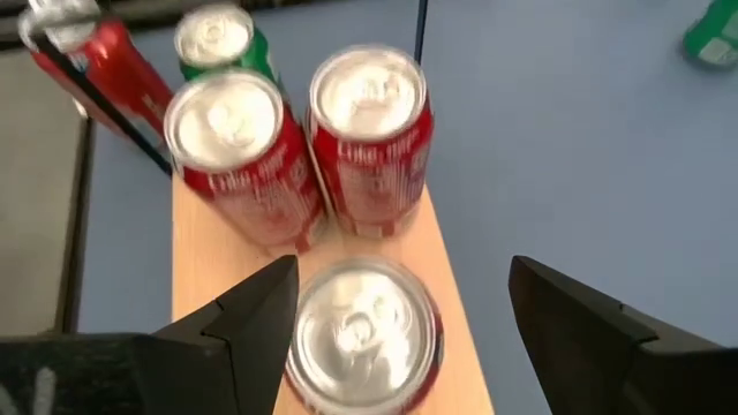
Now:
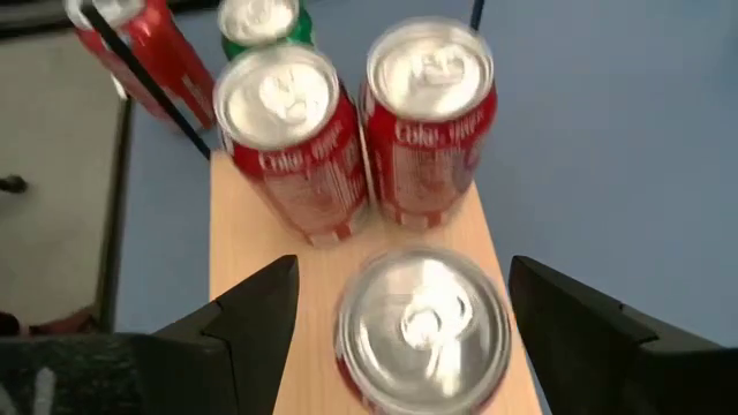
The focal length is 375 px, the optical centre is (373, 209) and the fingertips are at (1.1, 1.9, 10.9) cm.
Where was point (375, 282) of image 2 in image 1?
[319, 295]
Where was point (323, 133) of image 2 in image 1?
[268, 154]
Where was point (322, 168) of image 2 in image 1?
[271, 187]
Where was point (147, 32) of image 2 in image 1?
[103, 53]
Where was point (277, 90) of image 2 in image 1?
[225, 114]
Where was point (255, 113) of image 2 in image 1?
[204, 136]
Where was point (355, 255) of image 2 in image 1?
[313, 266]
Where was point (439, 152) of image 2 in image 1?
[381, 168]
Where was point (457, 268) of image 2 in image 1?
[392, 278]
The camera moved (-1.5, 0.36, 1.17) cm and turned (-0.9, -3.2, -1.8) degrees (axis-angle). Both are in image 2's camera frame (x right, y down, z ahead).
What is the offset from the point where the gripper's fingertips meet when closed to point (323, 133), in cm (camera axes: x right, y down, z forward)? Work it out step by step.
In image 1: (268, 154)
Lens distortion: small
Corrected for the turn = (268, 154) rotated by (0.9, 3.2, 1.8) degrees = (292, 146)
Disparity in x = 292 − 323 = -31 px
Pixels from centre = 292 − 373 = -81 px
Depth = (focal length × move right − pixels from centre × move ahead) ÷ disparity = (375 × (-1.5) − (-81) × 1.17) ÷ (-31) = (-562.5 − (-94.77)) ÷ (-31) = -467.73 ÷ (-31) = 15.1 cm
Right of the camera = (x − centre x) × depth ÷ focal length = (323 − 373) × 15.1 ÷ 375 = -2.0 cm
Down from the camera = (y − centre y) × depth ÷ focal length = (133 − 209) × 15.1 ÷ 375 = -3.1 cm
Offset = (right, down, depth) − fingertips = (-2.0, -3.1, 15.1) − (1.1, 1.9, 10.9) = (-3.1, -5.0, 4.2) cm
Would closing now pinch that exact spot? no
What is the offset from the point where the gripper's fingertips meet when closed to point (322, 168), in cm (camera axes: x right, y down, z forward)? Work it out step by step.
In image 1: (271, 187)
Lens distortion: small
Corrected for the turn = (271, 187) rotated by (0.9, 3.2, 1.8) degrees = (294, 179)
Disparity in x = 294 − 322 = -28 px
Pixels from centre = 294 − 373 = -79 px
Depth = (focal length × move right − pixels from centre × move ahead) ÷ disparity = (375 × (-1.5) − (-79) × 1.17) ÷ (-28) = (-562.5 − (-92.43)) ÷ (-28) = -470.07 ÷ (-28) = 16.8 cm
Right of the camera = (x − centre x) × depth ÷ focal length = (322 − 373) × 16.8 ÷ 375 = -2.3 cm
Down from the camera = (y − centre y) × depth ÷ focal length = (168 − 209) × 16.8 ÷ 375 = -1.8 cm
Offset = (right, down, depth) − fingertips = (-2.3, -1.8, 16.8) − (1.1, 1.9, 10.9) = (-3.4, -3.7, 5.9) cm
Would closing now pinch that exact spot? no
